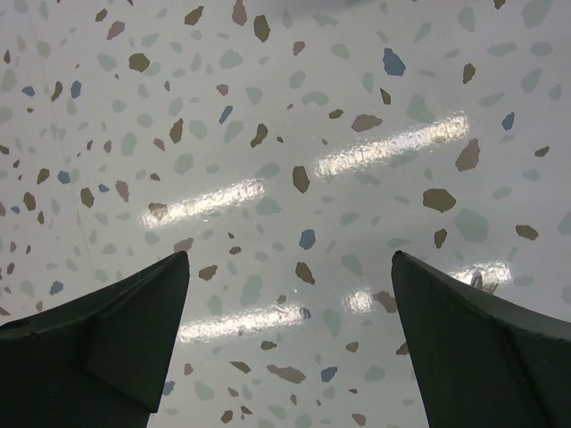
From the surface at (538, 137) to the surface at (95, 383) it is 260 mm.
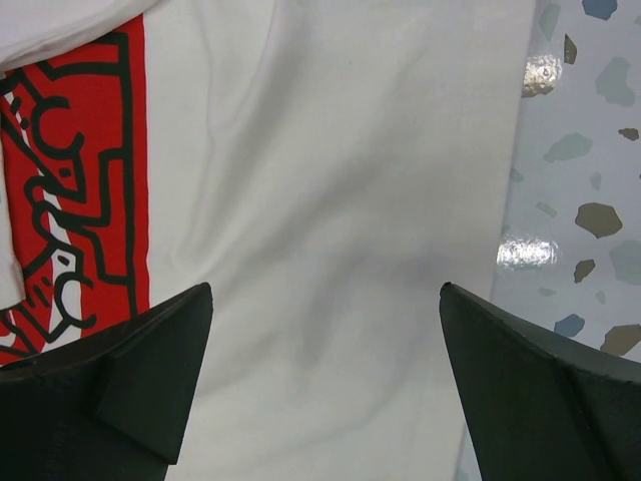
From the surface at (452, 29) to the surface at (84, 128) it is 220 mm.
